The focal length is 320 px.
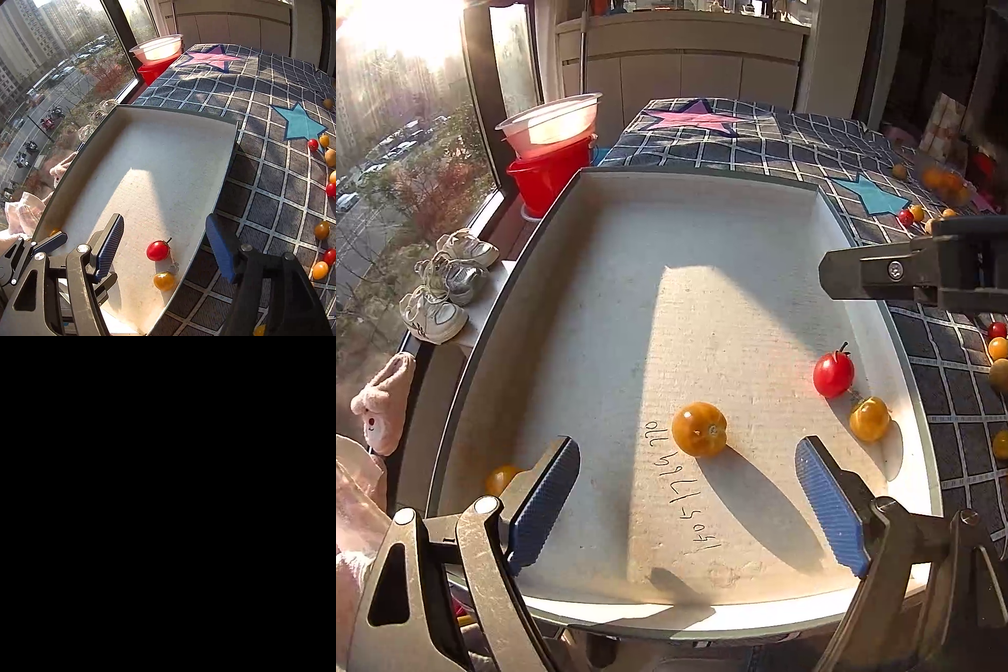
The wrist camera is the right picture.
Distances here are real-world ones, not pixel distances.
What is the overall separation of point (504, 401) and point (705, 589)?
0.13m

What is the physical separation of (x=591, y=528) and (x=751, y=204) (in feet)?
0.85

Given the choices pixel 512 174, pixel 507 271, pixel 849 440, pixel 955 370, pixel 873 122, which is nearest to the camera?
pixel 849 440

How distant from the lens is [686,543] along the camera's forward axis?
0.11 meters

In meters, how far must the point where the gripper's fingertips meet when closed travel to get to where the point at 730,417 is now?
0.03

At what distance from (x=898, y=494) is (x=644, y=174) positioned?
11.04 inches

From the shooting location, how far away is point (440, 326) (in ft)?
1.94

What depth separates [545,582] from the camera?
9.7 cm

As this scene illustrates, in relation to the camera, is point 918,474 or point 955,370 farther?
point 955,370

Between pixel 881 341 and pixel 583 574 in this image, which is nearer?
pixel 583 574

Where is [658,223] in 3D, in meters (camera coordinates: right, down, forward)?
(-0.011, -0.088, 0.239)

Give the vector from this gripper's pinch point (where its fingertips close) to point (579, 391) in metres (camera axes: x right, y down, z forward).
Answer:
(-0.052, -0.015, 0.025)

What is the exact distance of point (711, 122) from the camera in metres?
0.44

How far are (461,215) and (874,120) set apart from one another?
192.7 cm

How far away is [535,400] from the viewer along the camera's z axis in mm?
149

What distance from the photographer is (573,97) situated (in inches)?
37.94

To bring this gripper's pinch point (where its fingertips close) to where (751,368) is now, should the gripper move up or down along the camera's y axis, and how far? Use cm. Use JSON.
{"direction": "up", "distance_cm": 2.5}

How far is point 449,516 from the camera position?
6.1cm

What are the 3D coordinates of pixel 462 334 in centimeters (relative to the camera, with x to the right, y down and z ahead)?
(-50.1, -1.0, 64.1)

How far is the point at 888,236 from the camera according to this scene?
252 millimetres

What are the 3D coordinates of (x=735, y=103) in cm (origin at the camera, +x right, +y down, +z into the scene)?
(12.0, -47.2, 51.1)

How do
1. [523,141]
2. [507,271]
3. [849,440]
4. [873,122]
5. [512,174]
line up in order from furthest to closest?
1. [873,122]
2. [512,174]
3. [523,141]
4. [507,271]
5. [849,440]

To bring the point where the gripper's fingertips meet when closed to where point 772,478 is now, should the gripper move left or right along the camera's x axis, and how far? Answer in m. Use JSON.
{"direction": "right", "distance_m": 0.038}

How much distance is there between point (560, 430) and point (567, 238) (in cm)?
14.2

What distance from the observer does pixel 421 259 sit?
729 millimetres

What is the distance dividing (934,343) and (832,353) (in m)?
0.12

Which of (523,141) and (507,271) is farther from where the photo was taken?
(523,141)
